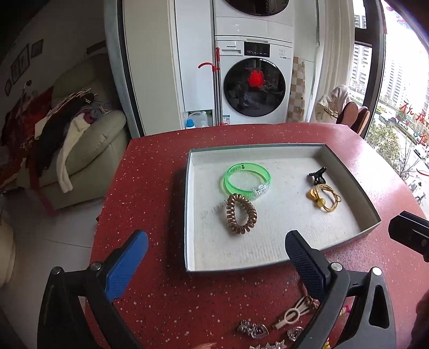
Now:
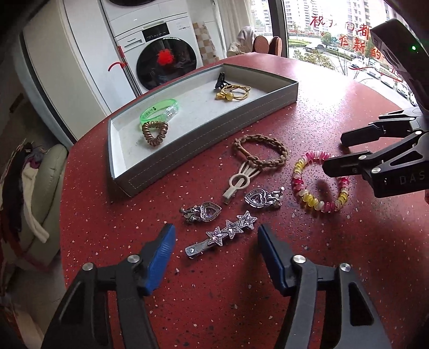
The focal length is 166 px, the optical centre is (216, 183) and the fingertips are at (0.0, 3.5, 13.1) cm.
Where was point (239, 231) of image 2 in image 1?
out of view
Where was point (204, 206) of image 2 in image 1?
[257, 326]
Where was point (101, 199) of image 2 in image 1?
[155, 252]
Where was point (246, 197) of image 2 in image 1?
[289, 330]
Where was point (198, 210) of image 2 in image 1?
[250, 325]
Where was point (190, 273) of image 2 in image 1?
out of view
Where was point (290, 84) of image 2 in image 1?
[376, 224]
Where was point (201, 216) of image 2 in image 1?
[251, 332]
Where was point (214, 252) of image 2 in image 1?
out of view
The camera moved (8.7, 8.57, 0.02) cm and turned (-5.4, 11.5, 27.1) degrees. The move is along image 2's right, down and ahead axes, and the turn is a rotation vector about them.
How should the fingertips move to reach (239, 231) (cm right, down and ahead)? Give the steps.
In image 1: out of view, so can't triangulate
Estimated depth: about 12.3 cm
Right of the camera = (x - centre x) * depth / focal length = (239 - 216) * 12.3 / 166 = 1.7 cm
Down from the camera = (y - centre y) * depth / focal length = (231 - 183) * 12.3 / 166 = 3.6 cm
Offset = (right, down, depth) - fingertips = (1.7, 3.6, 12.3) - (0.0, 3.5, 13.1) = (1.7, 0.1, -0.8) cm
If I closed now, would that point be between the fingertips? yes
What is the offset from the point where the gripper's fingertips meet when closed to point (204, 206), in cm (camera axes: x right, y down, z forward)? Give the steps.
In image 1: (257, 326)
Lens distortion: too large to triangulate
Estimated depth: about 14.5 cm
Right of the camera = (x - centre x) * depth / focal length = (204 - 216) * 14.5 / 166 = -1.0 cm
Down from the camera = (y - centre y) * depth / focal length = (206 - 183) * 14.5 / 166 = 2.0 cm
Offset = (right, down, depth) - fingertips = (-1.0, 2.0, 14.5) - (0.0, 3.5, 13.1) = (-1.0, -1.5, 1.4) cm
If I closed now, would that point be between the fingertips? no
